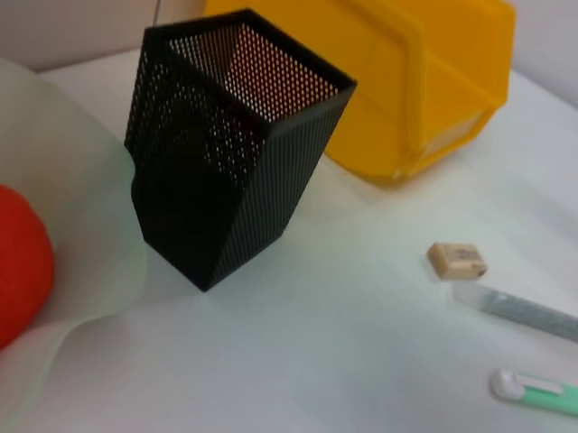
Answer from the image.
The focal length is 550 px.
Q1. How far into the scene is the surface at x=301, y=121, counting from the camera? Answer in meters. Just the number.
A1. 0.233

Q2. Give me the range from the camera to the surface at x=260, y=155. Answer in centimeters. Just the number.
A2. 22.4

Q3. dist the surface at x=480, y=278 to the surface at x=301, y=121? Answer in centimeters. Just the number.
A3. 19.4

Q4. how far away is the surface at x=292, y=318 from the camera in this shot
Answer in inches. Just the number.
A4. 11.4

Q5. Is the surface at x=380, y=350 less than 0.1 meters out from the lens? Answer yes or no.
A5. No.

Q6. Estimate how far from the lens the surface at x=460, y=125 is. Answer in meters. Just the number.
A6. 0.396

